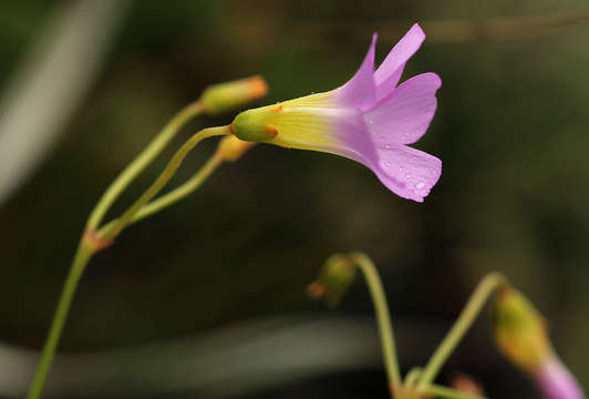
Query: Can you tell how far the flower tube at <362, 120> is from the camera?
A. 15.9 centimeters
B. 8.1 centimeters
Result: B
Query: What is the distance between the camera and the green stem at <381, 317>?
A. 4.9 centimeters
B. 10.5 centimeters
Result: B
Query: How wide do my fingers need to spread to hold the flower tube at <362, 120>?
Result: 1.2 centimeters.
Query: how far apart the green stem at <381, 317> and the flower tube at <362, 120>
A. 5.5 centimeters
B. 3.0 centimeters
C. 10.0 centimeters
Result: B
